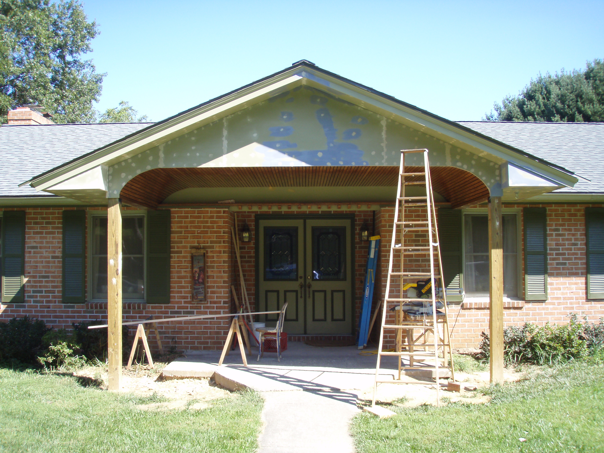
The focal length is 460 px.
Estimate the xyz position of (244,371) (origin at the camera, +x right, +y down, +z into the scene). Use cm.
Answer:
(-81, 205, 645)

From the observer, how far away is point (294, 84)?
18.7 ft

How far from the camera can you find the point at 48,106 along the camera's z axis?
22.4 m

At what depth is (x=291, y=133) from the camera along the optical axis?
5750 millimetres

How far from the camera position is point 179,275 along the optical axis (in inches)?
308

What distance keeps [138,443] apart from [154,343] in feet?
12.3

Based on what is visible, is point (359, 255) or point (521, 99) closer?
point (359, 255)

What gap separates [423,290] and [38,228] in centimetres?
654

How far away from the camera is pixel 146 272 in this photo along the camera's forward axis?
7.91 meters

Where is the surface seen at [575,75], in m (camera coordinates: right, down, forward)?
(12.52, -6.88, 20.81)

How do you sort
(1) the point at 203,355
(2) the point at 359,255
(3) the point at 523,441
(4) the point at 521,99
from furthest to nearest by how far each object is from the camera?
(4) the point at 521,99, (2) the point at 359,255, (1) the point at 203,355, (3) the point at 523,441

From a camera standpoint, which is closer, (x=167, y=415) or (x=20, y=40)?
(x=167, y=415)

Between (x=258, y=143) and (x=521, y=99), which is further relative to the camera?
(x=521, y=99)

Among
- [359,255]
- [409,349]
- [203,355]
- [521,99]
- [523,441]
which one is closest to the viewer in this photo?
[523,441]

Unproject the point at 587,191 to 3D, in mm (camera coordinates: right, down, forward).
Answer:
(4566, -567, 7266)

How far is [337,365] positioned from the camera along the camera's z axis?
6809 mm

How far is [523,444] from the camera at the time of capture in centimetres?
391

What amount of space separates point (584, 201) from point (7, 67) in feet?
77.2

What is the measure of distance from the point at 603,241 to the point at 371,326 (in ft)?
13.8

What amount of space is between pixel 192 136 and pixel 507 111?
21076 millimetres

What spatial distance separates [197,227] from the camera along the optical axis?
7.87 meters

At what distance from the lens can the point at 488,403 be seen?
5.12 m

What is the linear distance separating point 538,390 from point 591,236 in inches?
148
